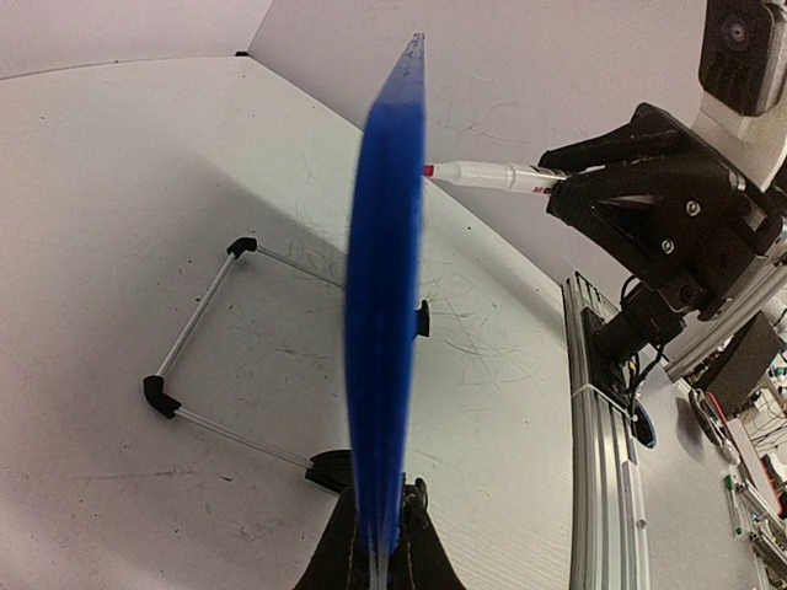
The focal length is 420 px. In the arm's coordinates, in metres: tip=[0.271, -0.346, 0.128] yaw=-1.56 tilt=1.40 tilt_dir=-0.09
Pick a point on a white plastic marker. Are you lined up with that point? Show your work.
White plastic marker: at (482, 175)
Going straight down, the gripper lands at: (249, 579)
Error right in the picture ≈ 0.004 m
Error up in the picture ≈ 0.086 m
Picture right, in the arm's axes = (cos(yaw), sin(yaw)) = (cos(-1.56), sin(-1.56)) = (0.011, -1.000)
Picture up, in the arm's axes = (-sin(yaw), cos(yaw)) = (1.000, 0.011)
Move = error right * picture right + error up * picture up = 0.004 * (0.011, -1.000) + 0.086 * (1.000, 0.011) = (0.086, -0.003) m
Target = tip + move = (0.271, -0.346) + (0.086, -0.003) = (0.357, -0.349) m
Distance to move = sqrt(0.086^2 + (-0.003)^2) = 0.086 m
Lined up (within 0.02 m)? 0.086 >= 0.02, so no
